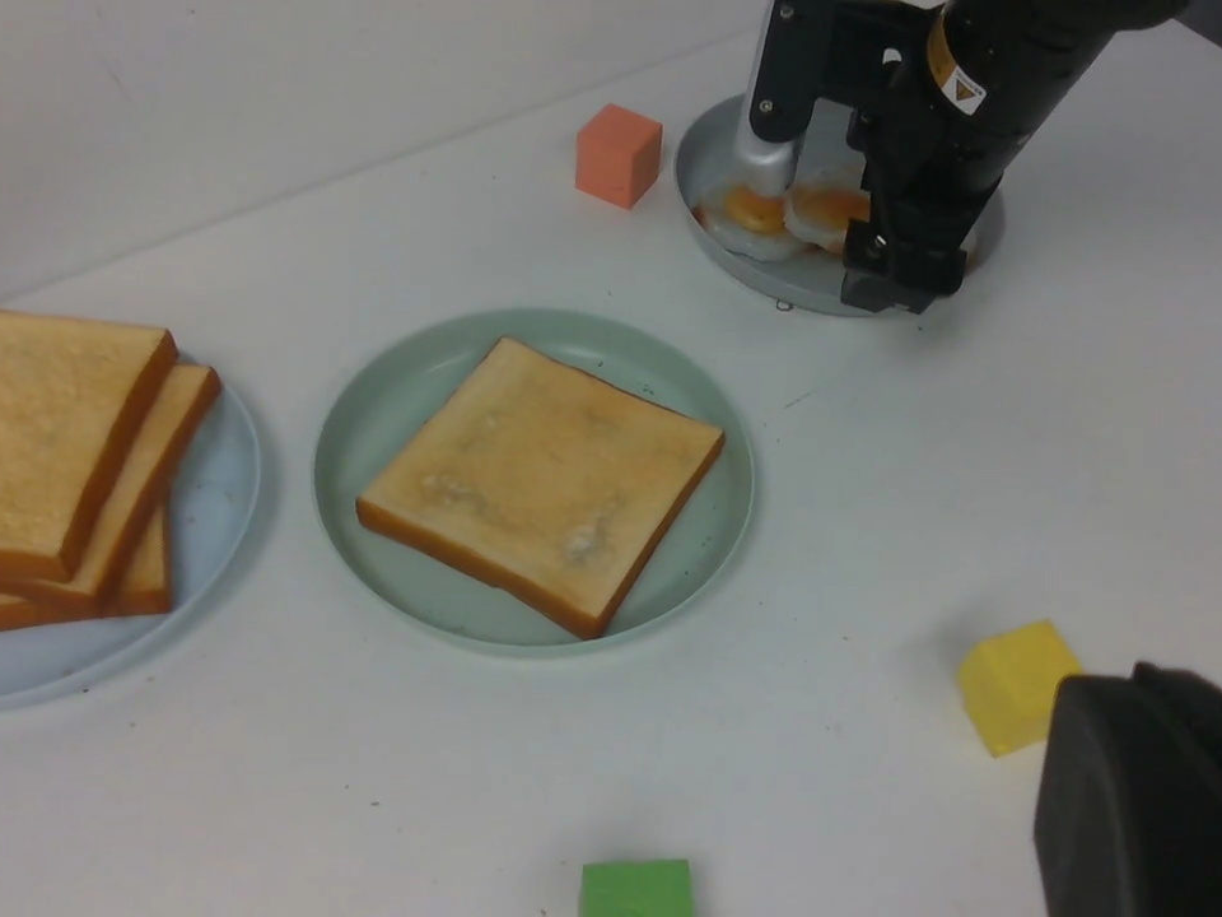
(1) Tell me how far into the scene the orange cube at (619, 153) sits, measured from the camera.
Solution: About 60.9 cm.
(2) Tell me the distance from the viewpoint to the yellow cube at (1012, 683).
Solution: About 43.3 cm.
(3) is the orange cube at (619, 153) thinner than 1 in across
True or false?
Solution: False.
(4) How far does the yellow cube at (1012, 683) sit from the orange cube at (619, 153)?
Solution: About 34.2 cm.
